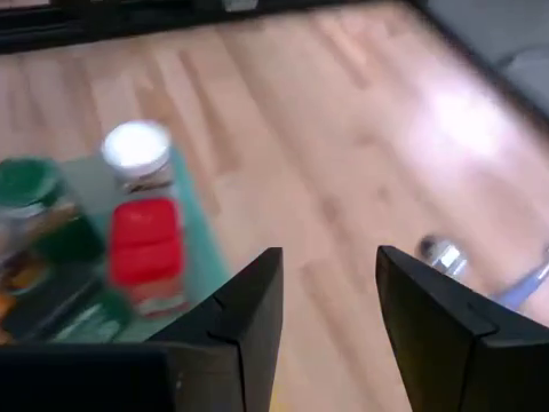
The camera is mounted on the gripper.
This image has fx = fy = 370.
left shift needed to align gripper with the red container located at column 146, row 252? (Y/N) Y
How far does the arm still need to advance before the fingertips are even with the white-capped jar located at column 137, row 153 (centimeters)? 16.9
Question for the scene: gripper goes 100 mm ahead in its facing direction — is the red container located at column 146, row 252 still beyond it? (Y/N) Y
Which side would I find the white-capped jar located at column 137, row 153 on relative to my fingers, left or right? left
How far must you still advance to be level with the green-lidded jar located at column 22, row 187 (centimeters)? 13.3
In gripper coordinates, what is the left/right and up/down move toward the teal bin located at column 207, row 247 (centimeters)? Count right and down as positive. [-8.9, 8.5]
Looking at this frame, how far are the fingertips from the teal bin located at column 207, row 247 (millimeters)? 220
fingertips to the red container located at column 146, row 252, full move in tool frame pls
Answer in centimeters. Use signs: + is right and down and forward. [-11.7, 6.4, 13.1]
